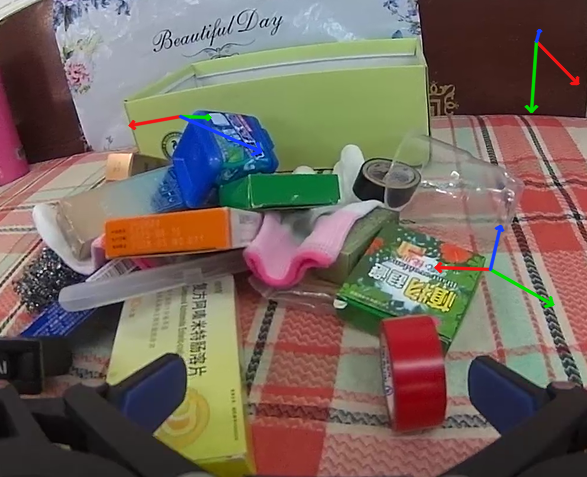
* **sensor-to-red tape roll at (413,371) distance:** 14.6 cm.
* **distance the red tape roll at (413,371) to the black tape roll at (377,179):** 16.8 cm.
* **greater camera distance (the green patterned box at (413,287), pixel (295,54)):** Pixel (295,54).
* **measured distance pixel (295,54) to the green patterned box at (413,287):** 36.7 cm.
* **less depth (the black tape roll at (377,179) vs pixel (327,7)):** The black tape roll at (377,179).
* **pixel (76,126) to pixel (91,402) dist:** 63.7 cm.
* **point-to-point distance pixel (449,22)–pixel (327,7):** 14.0 cm.
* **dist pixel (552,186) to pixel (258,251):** 24.6 cm.
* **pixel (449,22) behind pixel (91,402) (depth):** 35.7 cm.
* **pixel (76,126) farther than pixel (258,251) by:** 37.0 cm.
